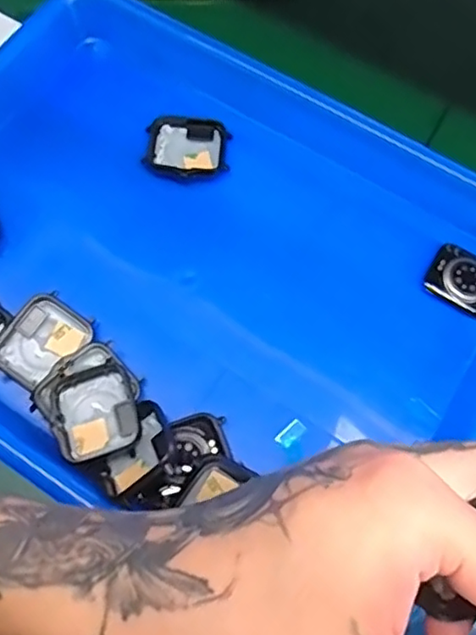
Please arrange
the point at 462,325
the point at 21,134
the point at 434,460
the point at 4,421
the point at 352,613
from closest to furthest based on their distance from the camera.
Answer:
1. the point at 352,613
2. the point at 434,460
3. the point at 4,421
4. the point at 462,325
5. the point at 21,134

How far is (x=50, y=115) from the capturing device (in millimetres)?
370

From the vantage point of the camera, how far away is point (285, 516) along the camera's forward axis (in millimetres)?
158

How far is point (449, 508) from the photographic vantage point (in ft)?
0.510

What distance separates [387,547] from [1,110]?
0.324 m

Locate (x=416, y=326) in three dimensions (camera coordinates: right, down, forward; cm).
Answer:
(9.3, 0.5, 32.4)

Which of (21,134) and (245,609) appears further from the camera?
(21,134)

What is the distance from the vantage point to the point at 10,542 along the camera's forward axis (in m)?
0.170

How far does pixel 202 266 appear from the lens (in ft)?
1.077

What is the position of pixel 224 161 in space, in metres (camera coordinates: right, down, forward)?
(-0.007, -0.089, 0.350)

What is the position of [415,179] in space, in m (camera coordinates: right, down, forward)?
(0.095, -0.074, 0.331)

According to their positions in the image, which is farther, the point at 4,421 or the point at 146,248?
the point at 146,248

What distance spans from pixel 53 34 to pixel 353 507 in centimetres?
33.3

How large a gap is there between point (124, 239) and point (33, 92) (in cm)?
11.3

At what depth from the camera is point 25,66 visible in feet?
1.187

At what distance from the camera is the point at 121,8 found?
1.224ft

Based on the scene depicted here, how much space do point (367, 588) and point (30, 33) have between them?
349mm

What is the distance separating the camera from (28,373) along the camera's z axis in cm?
30.6

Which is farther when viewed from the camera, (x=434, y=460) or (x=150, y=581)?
(x=434, y=460)

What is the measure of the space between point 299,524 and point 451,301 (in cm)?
20.5

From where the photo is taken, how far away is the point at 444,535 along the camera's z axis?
0.502 feet

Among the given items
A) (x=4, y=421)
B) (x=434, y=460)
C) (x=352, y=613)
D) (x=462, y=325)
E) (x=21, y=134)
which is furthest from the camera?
(x=21, y=134)
